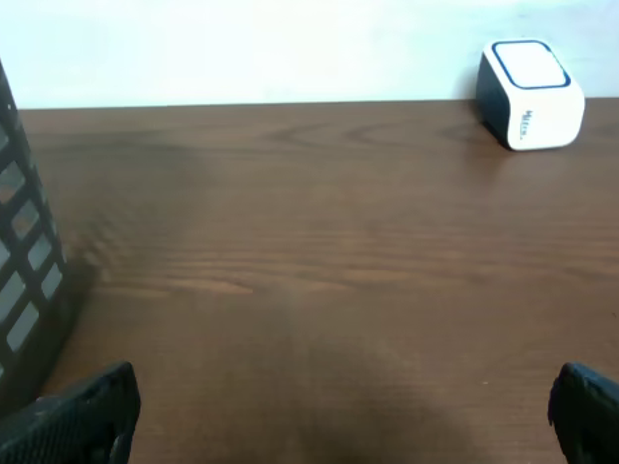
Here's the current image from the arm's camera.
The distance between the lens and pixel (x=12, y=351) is 23 cm.
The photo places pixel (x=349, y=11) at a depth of 51 cm.
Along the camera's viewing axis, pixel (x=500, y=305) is 29 cm out.
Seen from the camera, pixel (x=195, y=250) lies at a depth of 35 cm.
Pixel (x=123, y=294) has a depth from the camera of 32 cm.
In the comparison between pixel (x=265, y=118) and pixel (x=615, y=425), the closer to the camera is pixel (x=615, y=425).
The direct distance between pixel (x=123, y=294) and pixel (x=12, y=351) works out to 9 cm.
